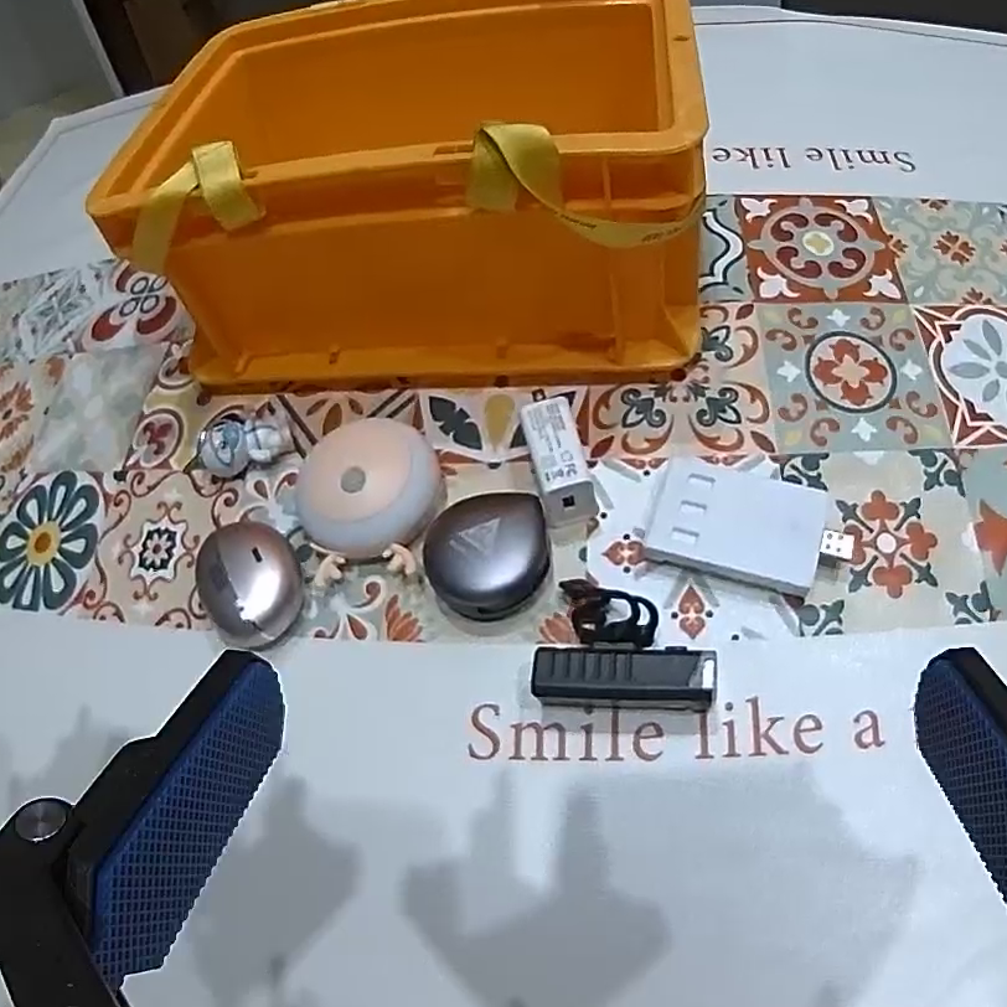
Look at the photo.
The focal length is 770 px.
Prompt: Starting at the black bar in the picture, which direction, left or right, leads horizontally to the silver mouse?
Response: Left

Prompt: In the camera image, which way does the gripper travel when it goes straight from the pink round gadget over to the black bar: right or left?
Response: Right

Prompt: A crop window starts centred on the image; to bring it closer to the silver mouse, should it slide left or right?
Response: Left

